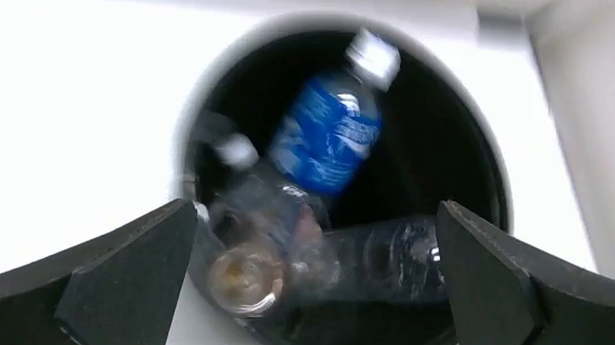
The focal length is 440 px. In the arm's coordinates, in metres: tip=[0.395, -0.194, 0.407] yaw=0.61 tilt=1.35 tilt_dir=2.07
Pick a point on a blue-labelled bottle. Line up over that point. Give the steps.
Blue-labelled bottle: at (326, 129)
Going straight down, the gripper lands at: (168, 313)
Offset right in the image ≈ 0.068 m
Offset up in the image ≈ 0.116 m
Image right, in the arm's axes = (cos(yaw), sin(yaw)) = (cos(0.61), sin(0.61)) = (0.820, 0.573)
Image up, in the arm's axes = (-sin(yaw), cos(yaw)) = (-0.573, 0.820)
Move = offset right * image right + offset up * image up = 0.068 * (0.820, 0.573) + 0.116 * (-0.573, 0.820) = (-0.011, 0.134) m
Target = tip + move = (0.395, -0.194) + (-0.011, 0.134) = (0.384, -0.060) m
Distance to move = sqrt((-0.011)^2 + 0.134^2) = 0.134 m
Already lined up (within 0.02 m)? 0.134 >= 0.02, so no
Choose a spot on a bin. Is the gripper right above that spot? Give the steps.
Bin: at (455, 151)
Going straight down, the gripper lands at: (168, 313)
Offset right in the image ≈ 0.180 m
Offset up in the image ≈ 0.116 m
Image right, in the arm's axes = (cos(yaw), sin(yaw)) = (cos(0.61), sin(0.61)) = (0.820, 0.573)
Image up, in the arm's axes = (-sin(yaw), cos(yaw)) = (-0.573, 0.820)
Move = offset right * image right + offset up * image up = 0.180 * (0.820, 0.573) + 0.116 * (-0.573, 0.820) = (0.081, 0.198) m
Target = tip + move = (0.395, -0.194) + (0.081, 0.198) = (0.476, 0.004) m
Distance to move = sqrt(0.081^2 + 0.198^2) = 0.214 m
Lined up (within 0.02 m)? 0.214 >= 0.02, so no
